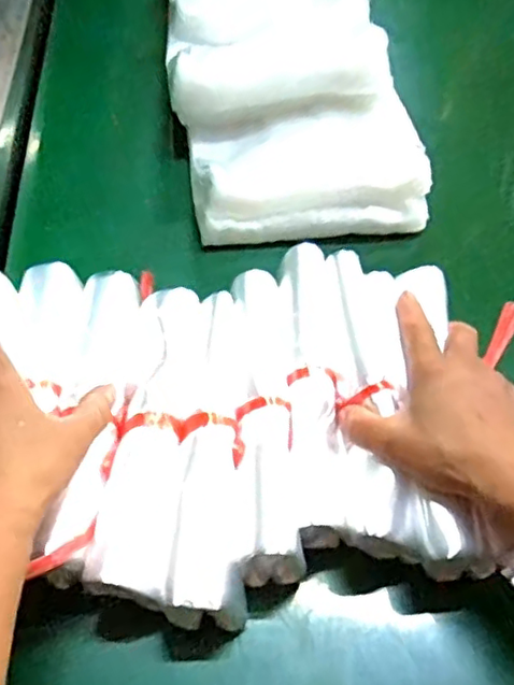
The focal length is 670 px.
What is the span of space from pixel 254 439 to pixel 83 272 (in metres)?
0.228

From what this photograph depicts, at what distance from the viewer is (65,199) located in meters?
0.578

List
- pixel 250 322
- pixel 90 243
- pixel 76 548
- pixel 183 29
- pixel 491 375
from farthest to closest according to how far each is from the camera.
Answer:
1. pixel 183 29
2. pixel 90 243
3. pixel 250 322
4. pixel 491 375
5. pixel 76 548

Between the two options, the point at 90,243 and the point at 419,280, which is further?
the point at 90,243

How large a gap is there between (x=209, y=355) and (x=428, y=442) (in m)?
0.148

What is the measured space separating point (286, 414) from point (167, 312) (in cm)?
10.9

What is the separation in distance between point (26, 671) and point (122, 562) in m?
0.082

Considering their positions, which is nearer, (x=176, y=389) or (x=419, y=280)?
(x=176, y=389)

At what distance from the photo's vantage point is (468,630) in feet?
1.291

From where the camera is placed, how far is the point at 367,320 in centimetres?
44.9

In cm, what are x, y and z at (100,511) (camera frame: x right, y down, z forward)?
(-8.9, 9.7, 37.3)

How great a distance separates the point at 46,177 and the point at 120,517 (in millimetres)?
341

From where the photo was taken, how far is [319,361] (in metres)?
0.439

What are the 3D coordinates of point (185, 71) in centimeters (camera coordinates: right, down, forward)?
(-5.9, -22.3, 56.7)

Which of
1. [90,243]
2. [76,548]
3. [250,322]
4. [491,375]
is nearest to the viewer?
[76,548]

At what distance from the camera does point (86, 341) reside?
1.466 ft

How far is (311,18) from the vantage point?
2.105 feet

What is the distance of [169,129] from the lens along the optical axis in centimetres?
62.5

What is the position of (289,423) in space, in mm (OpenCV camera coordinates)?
(20, 51, 412)

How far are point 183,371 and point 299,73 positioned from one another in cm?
29.1

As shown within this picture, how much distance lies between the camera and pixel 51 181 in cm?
58.7

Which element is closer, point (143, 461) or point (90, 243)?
point (143, 461)

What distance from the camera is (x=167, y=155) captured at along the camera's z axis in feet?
2.007
